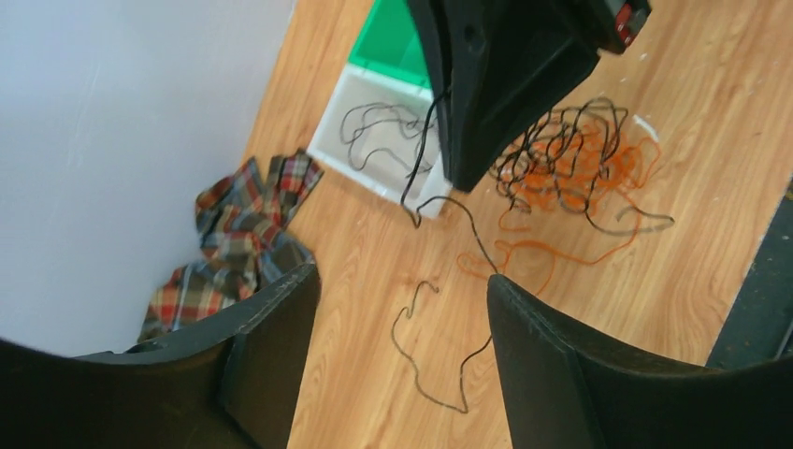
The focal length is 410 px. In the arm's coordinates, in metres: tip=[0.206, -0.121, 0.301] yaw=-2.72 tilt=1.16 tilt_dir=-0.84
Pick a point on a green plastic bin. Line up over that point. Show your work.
Green plastic bin: pixel (386, 51)
Where the gripper would land: (576, 298)
Offset right in the picture ≈ -0.200 m
Offset up in the picture ≈ 0.305 m
Picture right, in the arm's axes = (cos(yaw), sin(yaw)) = (cos(-2.72), sin(-2.72)) = (-0.912, -0.409)
Picture up, in the arm's axes = (-sin(yaw), cos(yaw)) = (0.409, -0.912)
Move = offset right × picture right + offset up × picture up = -0.200 × (-0.912, -0.409) + 0.305 × (0.409, -0.912) = (0.307, -0.196) m
Target = tip + move = (0.206, -0.121) + (0.307, -0.196) = (0.513, -0.317) m
Distance to move = √(0.307² + (-0.196)²) = 0.364 m
Lined up already (within 0.02 m)? 0.364 ≥ 0.02, so no
